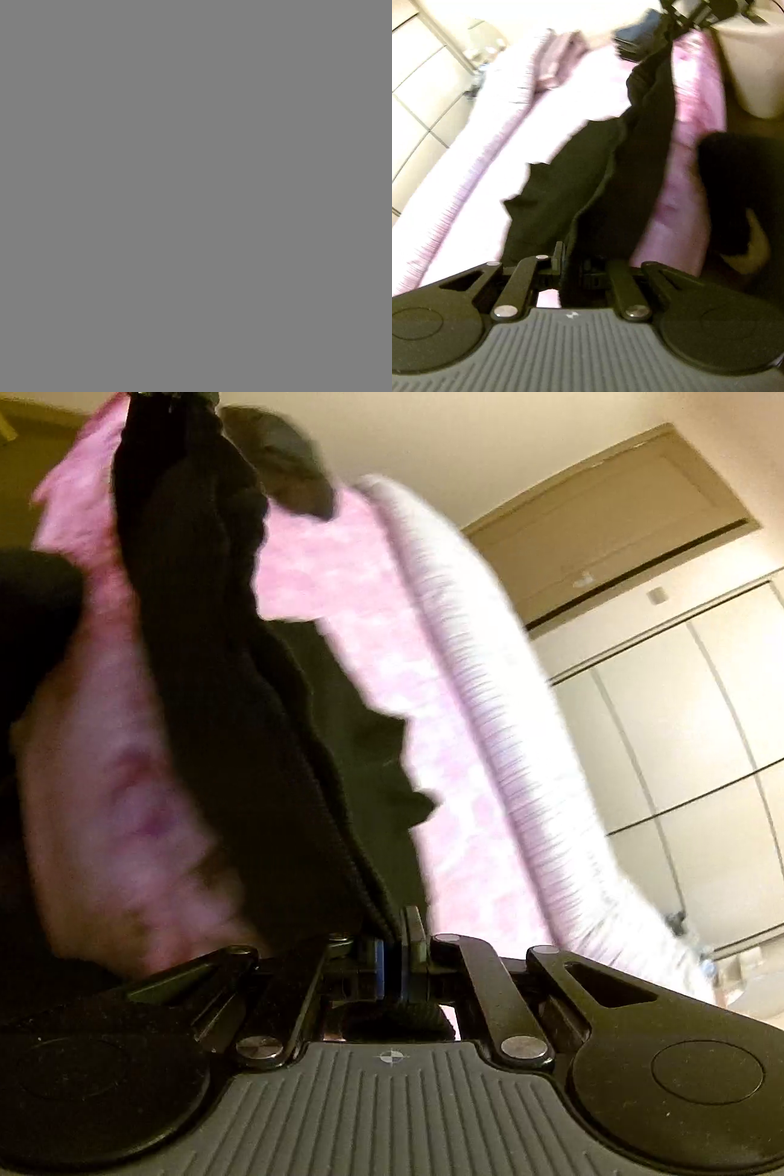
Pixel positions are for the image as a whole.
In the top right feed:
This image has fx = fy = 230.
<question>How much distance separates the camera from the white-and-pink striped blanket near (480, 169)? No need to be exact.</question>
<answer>~0.90 metres.</answer>
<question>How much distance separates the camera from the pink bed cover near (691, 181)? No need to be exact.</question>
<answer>~0.45 metres.</answer>
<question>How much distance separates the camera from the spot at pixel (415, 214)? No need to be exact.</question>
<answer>~0.80 metres.</answer>
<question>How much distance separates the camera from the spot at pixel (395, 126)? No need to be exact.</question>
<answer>~1.56 metres.</answer>
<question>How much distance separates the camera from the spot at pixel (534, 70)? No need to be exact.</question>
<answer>~1.09 metres.</answer>
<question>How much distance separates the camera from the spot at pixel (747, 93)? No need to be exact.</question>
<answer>~0.87 metres.</answer>
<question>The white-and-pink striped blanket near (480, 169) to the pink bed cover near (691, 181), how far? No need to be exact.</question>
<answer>~0.83 metres.</answer>
